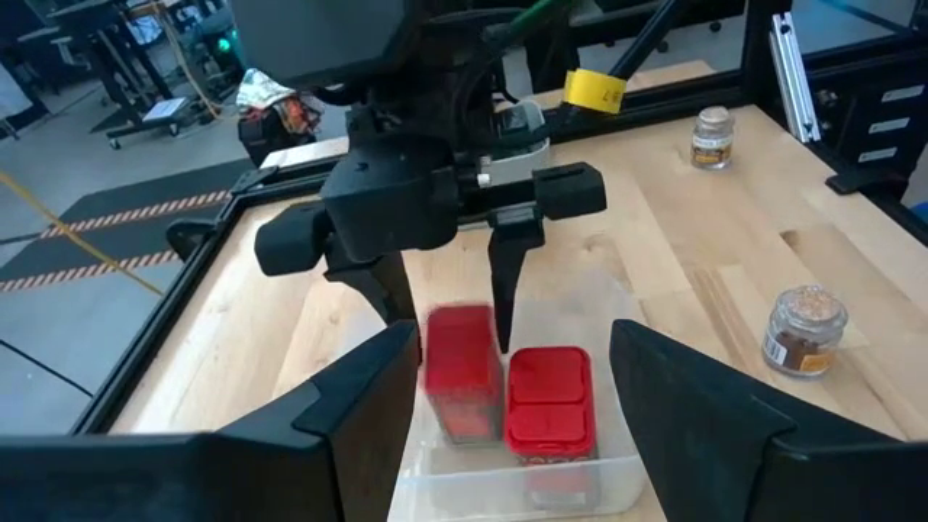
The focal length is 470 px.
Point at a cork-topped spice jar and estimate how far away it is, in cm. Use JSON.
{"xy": [809, 313], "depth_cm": 29.7}
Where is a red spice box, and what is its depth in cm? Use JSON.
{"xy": [548, 400], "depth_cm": 25.6}
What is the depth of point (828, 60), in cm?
60.4
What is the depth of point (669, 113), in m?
0.619
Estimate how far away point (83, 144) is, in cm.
427.4
